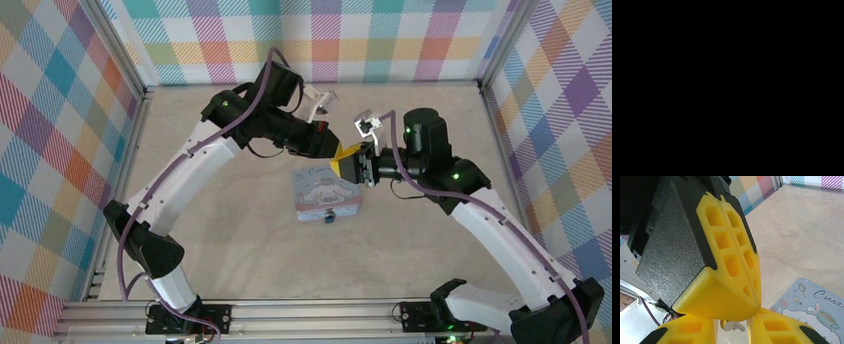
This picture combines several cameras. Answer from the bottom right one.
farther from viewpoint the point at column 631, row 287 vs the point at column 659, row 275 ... the point at column 631, row 287
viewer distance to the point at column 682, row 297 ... 6.1 cm
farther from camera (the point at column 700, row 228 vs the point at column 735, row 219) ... the point at column 735, row 219
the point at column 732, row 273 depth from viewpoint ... 6.7 cm
